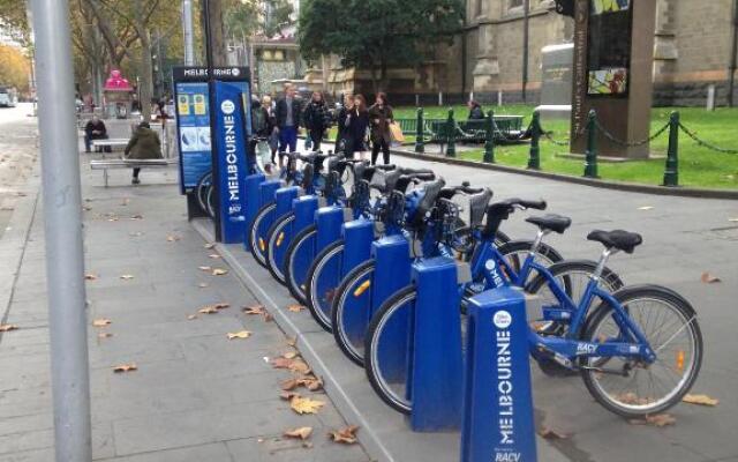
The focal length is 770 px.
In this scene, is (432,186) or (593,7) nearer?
(432,186)

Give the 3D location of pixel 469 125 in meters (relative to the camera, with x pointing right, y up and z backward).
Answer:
(2.79, 2.91, -21.38)

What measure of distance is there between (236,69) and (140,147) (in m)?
5.94

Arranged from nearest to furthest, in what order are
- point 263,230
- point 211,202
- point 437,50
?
point 263,230 < point 211,202 < point 437,50

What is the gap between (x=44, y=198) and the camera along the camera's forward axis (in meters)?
3.03

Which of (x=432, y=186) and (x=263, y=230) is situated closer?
(x=432, y=186)

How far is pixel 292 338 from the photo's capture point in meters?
5.67

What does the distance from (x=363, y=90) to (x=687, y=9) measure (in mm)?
27141

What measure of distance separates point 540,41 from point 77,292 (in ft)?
147

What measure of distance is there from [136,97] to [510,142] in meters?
54.4

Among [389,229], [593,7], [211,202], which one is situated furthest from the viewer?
[593,7]

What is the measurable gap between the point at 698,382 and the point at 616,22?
40.2 ft

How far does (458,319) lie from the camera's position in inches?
148

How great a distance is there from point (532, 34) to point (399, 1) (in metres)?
9.62

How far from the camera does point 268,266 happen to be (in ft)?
23.5

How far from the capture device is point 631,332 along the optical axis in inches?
156

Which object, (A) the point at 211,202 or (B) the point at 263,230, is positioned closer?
(B) the point at 263,230

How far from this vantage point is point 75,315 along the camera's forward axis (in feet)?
10.2

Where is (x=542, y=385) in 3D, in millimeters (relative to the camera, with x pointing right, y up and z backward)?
(1026, -910, -4574)

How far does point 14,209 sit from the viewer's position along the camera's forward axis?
1291cm

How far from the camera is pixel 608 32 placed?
1561cm

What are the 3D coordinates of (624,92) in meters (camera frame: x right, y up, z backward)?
(5.02, 2.71, -15.22)

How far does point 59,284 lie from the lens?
3029mm
